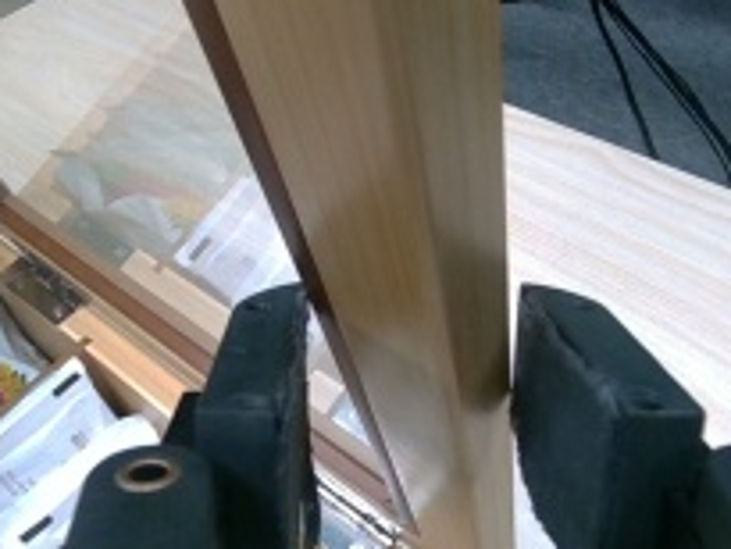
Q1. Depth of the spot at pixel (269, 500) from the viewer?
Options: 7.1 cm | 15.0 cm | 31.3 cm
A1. 7.1 cm

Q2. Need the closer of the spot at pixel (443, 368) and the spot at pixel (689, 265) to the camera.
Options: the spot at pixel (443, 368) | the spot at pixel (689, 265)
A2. the spot at pixel (443, 368)

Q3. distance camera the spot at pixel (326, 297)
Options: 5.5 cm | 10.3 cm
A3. 10.3 cm

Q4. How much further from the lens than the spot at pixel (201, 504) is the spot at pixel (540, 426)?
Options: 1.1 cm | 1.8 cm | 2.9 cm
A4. 2.9 cm

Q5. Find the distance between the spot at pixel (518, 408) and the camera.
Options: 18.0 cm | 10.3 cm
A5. 10.3 cm

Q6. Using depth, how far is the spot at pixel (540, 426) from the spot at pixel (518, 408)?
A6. 1.0 cm

